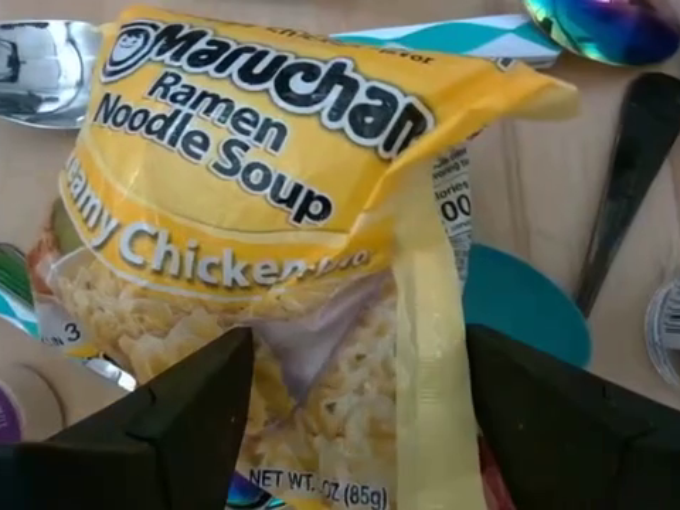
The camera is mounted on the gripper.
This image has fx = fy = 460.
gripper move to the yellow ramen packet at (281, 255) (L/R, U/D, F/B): Left: 16 millimeters, then up: 23 millimeters, then back: 6 millimeters
